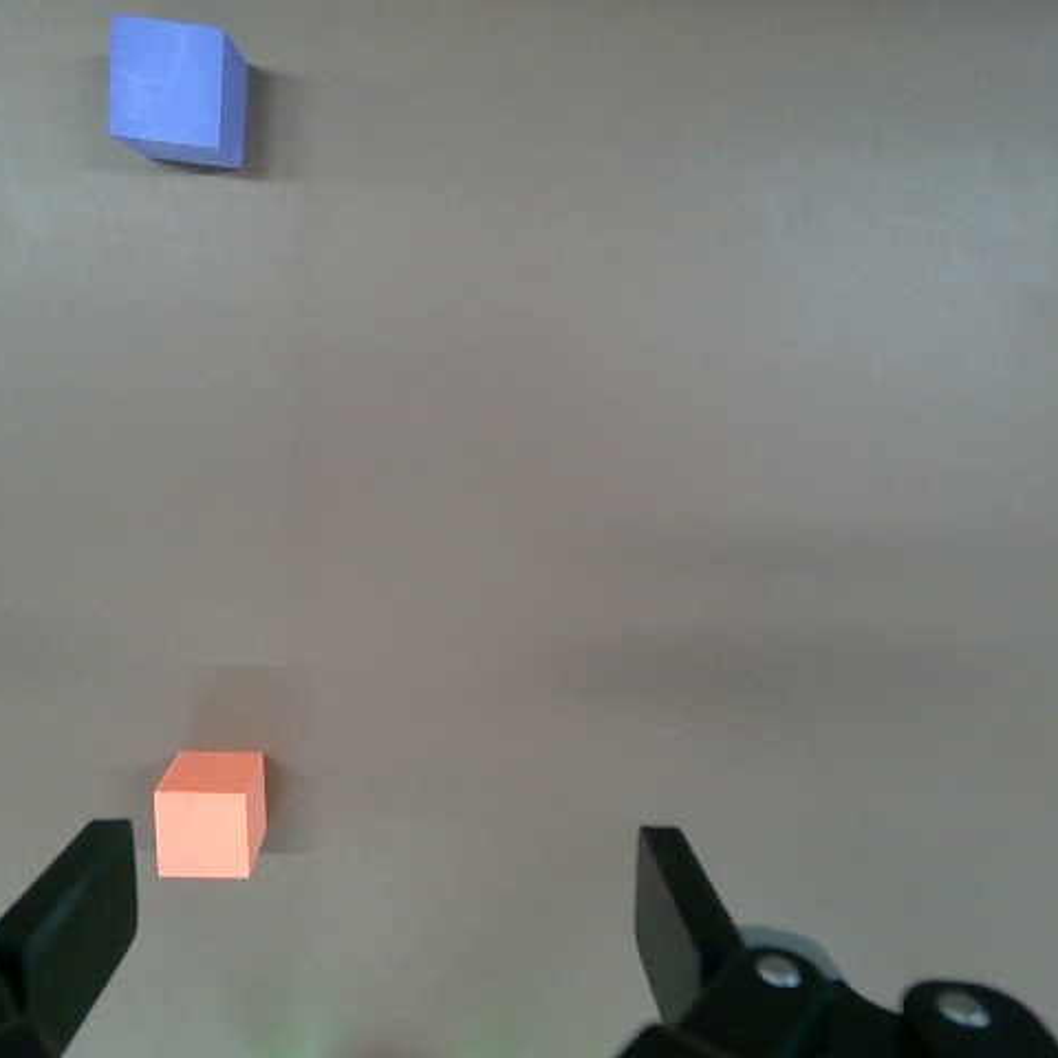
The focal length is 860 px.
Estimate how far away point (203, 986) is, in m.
0.645
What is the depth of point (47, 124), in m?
0.511
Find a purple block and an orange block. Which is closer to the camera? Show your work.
Purple block: pixel (179, 89), depth ≈ 45.6 cm
Orange block: pixel (210, 812), depth ≈ 55.2 cm
Depths: 45.6 < 55.2
Answer: purple block
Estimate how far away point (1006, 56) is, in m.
0.517
